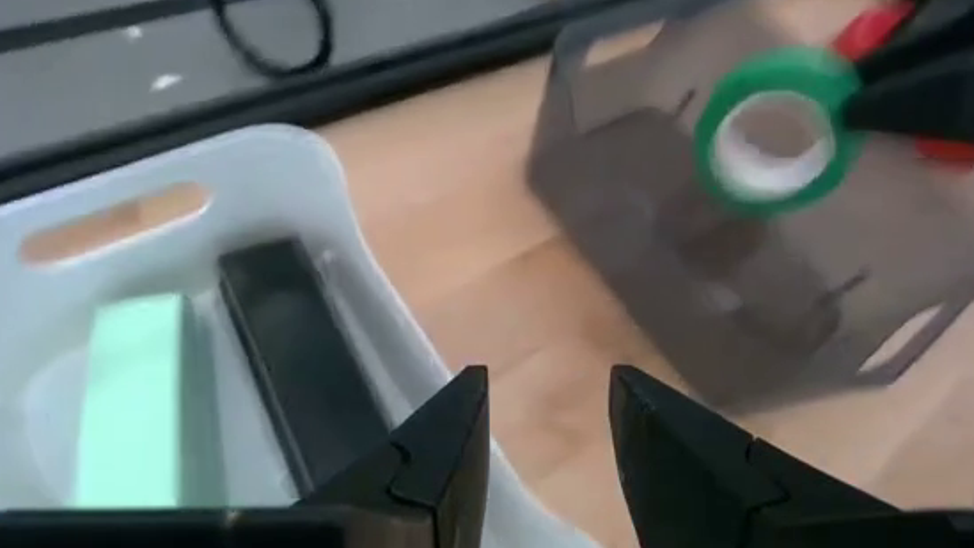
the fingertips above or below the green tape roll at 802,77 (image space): Below.
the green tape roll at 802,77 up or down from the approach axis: Up.
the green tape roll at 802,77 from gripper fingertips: 16.9 centimetres.
